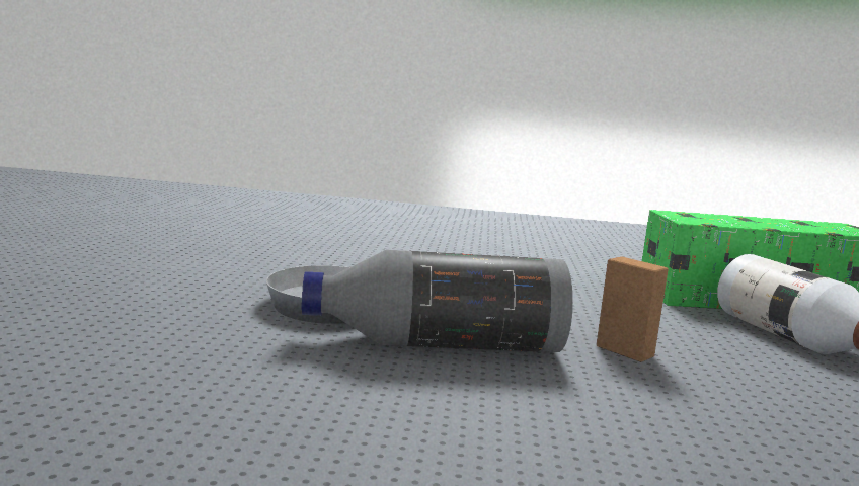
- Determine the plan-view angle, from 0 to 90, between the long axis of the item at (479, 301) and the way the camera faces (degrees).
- Roughly 84 deg.
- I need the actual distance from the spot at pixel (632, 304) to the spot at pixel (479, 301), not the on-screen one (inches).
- Roughly 5 inches.
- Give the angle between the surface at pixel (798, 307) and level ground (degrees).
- Roughly 75 deg.
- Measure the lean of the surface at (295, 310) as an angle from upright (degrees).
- Roughly 19 deg.
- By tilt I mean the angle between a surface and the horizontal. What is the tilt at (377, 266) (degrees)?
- Roughly 41 deg.
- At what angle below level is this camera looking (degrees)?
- Roughly 12 deg.
